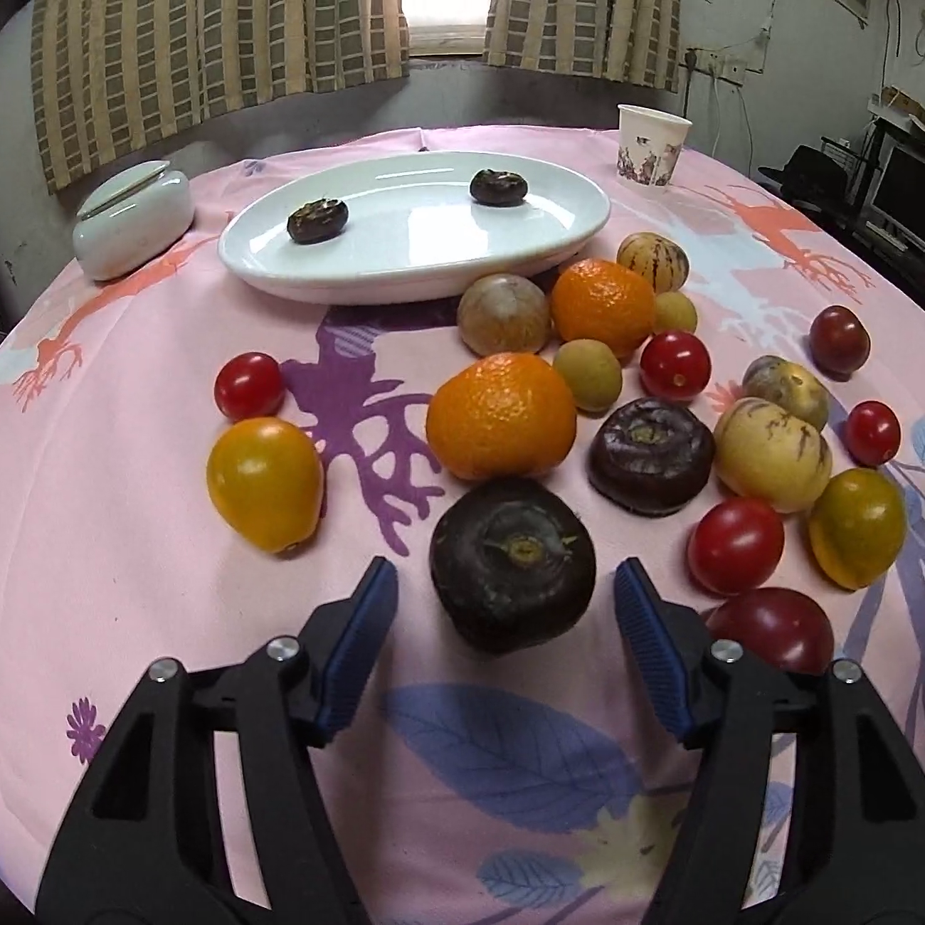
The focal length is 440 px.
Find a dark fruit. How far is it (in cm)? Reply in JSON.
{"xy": [511, 553], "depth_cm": 10.8}
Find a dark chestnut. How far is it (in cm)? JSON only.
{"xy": [321, 220], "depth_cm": 24.1}
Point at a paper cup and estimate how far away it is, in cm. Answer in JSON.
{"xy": [653, 136], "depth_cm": 30.4}
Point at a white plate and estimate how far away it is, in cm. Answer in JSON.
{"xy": [416, 239], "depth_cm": 25.2}
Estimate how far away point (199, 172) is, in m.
0.678
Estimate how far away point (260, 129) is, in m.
0.670
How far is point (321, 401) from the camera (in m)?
0.166
